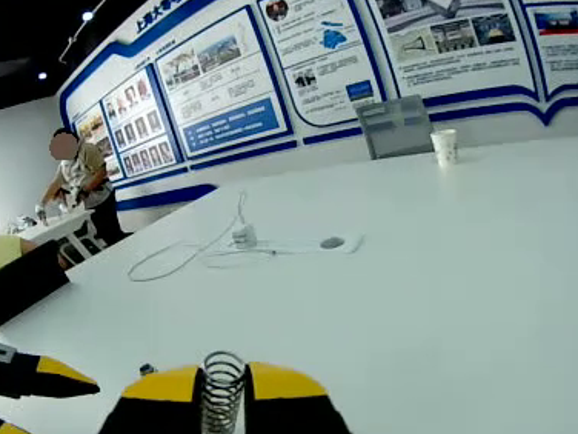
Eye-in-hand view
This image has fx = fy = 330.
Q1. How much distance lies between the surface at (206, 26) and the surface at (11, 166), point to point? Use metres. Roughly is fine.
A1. 3.4m.

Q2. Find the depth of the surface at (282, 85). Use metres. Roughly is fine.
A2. 2.2m.

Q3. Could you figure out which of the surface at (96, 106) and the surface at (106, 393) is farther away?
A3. The surface at (96, 106).

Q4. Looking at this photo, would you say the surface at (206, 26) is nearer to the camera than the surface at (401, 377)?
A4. Nope.

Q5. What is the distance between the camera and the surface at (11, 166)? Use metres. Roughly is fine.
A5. 3.2m.

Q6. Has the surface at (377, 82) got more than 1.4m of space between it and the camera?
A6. Yep.

